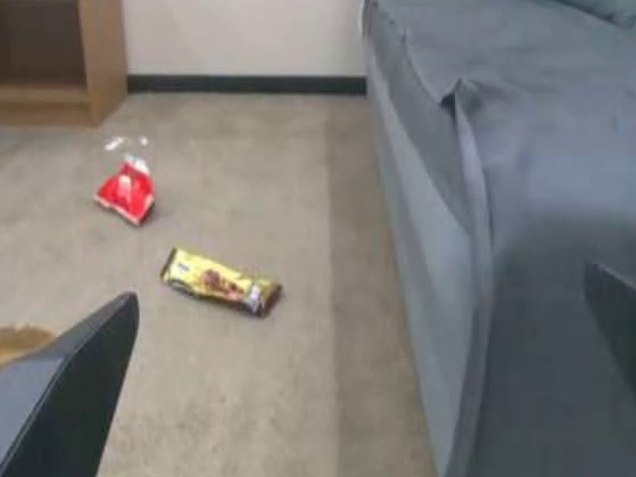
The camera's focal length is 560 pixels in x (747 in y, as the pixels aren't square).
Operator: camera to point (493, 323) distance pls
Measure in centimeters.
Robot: 40.6
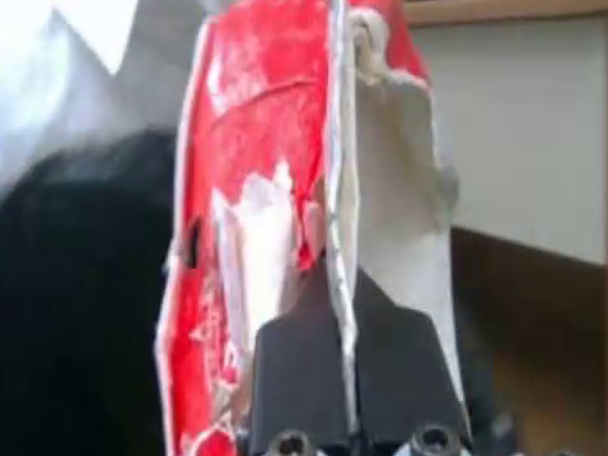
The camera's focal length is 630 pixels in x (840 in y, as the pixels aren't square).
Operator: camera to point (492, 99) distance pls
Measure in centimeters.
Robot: 54.3
